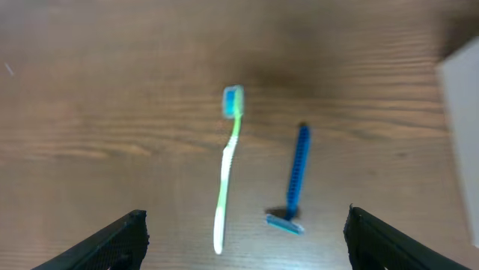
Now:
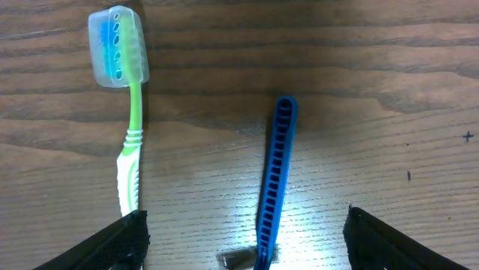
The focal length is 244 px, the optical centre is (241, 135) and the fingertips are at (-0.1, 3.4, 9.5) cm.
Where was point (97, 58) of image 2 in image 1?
[224, 105]
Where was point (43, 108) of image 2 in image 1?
[192, 125]
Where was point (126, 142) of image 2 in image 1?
[230, 142]
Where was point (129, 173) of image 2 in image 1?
[228, 157]
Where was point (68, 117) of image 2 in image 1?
[203, 130]
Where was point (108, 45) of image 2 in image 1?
[230, 100]
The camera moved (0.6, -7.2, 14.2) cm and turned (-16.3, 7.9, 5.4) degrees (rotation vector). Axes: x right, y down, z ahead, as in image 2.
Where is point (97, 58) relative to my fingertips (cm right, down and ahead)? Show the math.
Match in image 1: (224, 105)
Lens distortion: small
With the camera's turn undone = (224, 105) rotated by (16.3, -7.9, -5.4) degrees = (180, 32)
Parallax in x = 180 - 97 = 83 px
Pixels from centre = 180 - 241 = -61 px
Depth = (focal length * move right - pixels from centre * move ahead) / parallax = (244 * 0.6 - (-61) * 14.2) / 83 = (146.4 - (-866.2)) / 83 = 1012.6 / 83 = 12.2 cm
Right of the camera = (x - centre x) * depth / focal length = (97 - 241) * 12.2 / 244 = -7.2 cm
Down from the camera = (y - centre y) * depth / focal length = (58 - 135) * 12.2 / 244 = -3.9 cm
Offset = (right, down, depth) - fingertips = (-7.2, -3.9, 12.2) - (-0.1, 3.4, 9.5) = (-7.1, -7.3, 2.7) cm
Would the fingertips close on that exact spot? no
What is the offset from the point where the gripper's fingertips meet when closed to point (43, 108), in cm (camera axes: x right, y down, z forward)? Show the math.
Match in image 1: (192, 125)
Lens distortion: small
With the camera's turn undone = (192, 125) rotated by (16.3, -7.9, -5.4) degrees = (148, 58)
Parallax in x = 148 - 43 = 105 px
Pixels from centre = 148 - 241 = -93 px
Depth = (focal length * move right - pixels from centre * move ahead) / parallax = (244 * 0.6 - (-93) * 14.2) / 105 = (146.4 - (-1320.6)) / 105 = 1467 / 105 = 14.0 cm
Right of the camera = (x - centre x) * depth / focal length = (43 - 241) * 14.0 / 244 = -11.4 cm
Down from the camera = (y - centre y) * depth / focal length = (108 - 135) * 14.0 / 244 = -1.5 cm
Offset = (right, down, depth) - fingertips = (-11.4, -1.5, 14.0) - (-0.1, 3.4, 9.5) = (-11.3, -4.9, 4.5) cm
Would the fingertips close on that exact spot? no
